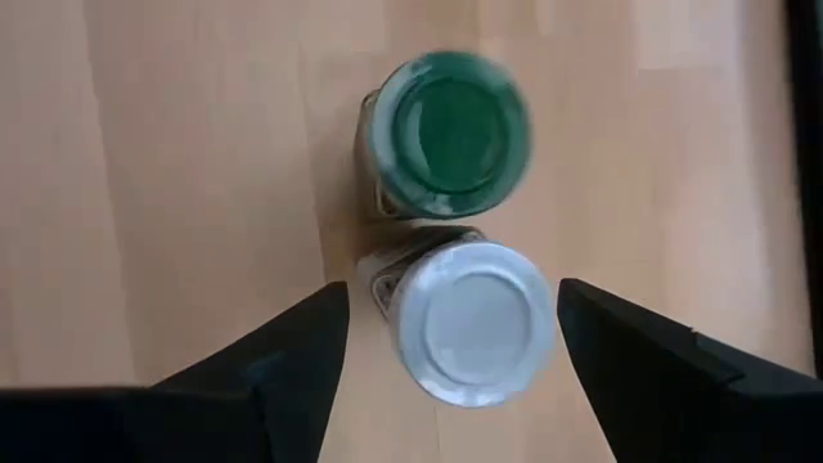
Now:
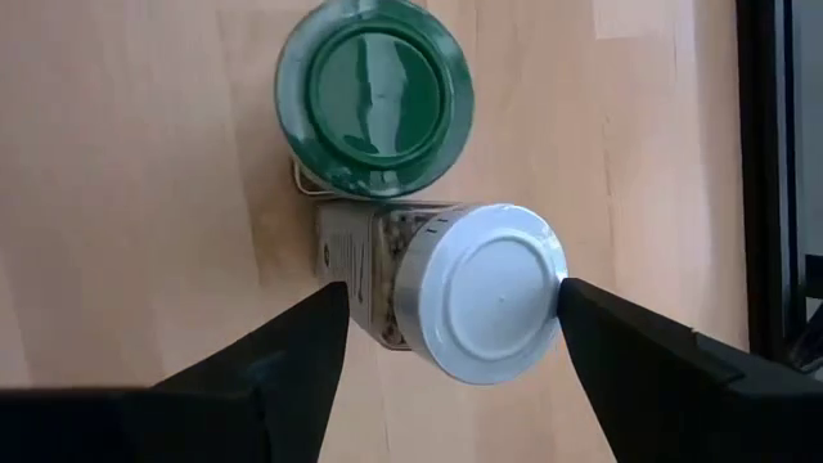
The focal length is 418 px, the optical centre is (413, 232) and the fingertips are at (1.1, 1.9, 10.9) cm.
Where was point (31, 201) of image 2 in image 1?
[138, 211]
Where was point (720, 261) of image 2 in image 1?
[778, 283]
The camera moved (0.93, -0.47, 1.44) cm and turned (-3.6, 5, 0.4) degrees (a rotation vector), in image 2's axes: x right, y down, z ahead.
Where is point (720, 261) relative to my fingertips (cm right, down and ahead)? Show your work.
Same point in image 1: (778, 283)
Lens distortion: small
Without the rotation = (778, 283) rotated by (3.6, -5, -0.4) degrees = (717, 252)
Shift in y = 252 − 261 = -9 px, too small to triangulate
Depth by eye ≈ 26.3 cm
Right of the camera ≈ 19.6 cm
Down from the camera ≈ 1.8 cm
From the fingertips = (right, down, depth) − fingertips = (19.6, 1.8, 26.3) − (1.1, 1.9, 10.9) = (18.5, -0.1, 15.4) cm
Between the fingers? no
